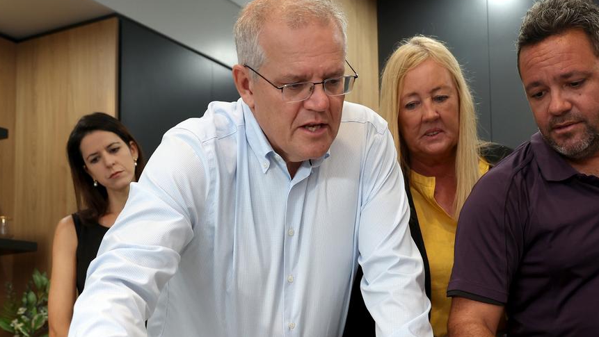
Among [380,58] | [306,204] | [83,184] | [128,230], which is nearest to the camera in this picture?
[128,230]

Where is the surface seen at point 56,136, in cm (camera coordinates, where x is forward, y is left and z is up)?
(463, 140, 19)

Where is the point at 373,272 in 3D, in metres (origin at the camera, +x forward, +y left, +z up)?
(1.41, -0.13, -0.19)

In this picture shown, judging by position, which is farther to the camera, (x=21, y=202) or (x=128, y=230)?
(x=21, y=202)

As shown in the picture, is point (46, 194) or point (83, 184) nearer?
point (83, 184)

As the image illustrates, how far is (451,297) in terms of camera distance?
4.83 feet

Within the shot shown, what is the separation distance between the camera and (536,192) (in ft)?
4.82

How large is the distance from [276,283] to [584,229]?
0.56 metres

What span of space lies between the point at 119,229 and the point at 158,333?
0.34 metres

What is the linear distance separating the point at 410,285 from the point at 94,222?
1.53 m

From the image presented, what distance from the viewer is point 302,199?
147 centimetres

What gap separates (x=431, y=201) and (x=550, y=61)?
482 mm

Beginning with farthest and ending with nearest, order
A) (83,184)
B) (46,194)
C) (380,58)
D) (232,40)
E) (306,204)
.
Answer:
(232,40) > (46,194) > (380,58) > (83,184) > (306,204)

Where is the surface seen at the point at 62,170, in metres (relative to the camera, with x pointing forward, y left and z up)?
(4.54, 1.34, -0.01)

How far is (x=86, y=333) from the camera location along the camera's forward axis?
1049mm

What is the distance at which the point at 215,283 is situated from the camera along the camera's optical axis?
1418 millimetres

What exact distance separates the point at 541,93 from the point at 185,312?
786 mm

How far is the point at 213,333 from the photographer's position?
1428 mm

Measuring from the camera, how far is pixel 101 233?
8.48 ft

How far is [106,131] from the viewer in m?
2.68

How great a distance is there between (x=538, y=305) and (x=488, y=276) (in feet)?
0.37

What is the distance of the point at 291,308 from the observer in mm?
1428

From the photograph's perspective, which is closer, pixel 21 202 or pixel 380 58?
pixel 380 58
